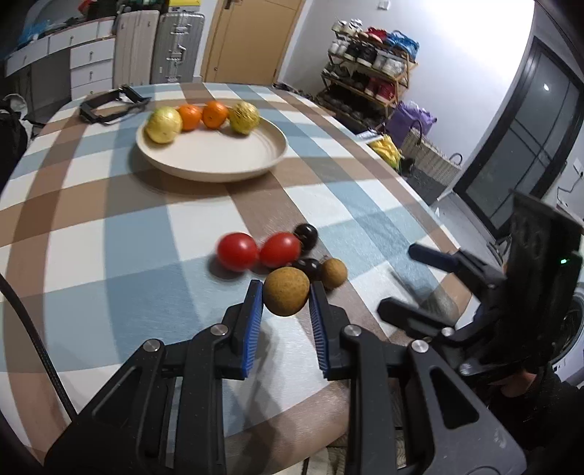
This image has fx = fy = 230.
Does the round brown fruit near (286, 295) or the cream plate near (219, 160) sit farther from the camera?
The cream plate is further.
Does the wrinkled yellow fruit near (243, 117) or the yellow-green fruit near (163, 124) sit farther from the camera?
The wrinkled yellow fruit is further.
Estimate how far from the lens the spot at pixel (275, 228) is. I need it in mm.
Estimated at 213 millimeters.
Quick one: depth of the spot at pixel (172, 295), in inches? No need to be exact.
6 inches.
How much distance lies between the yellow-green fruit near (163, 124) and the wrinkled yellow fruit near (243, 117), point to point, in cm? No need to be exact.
~11 centimeters
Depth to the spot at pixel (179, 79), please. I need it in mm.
Roughly 1261 millimeters.
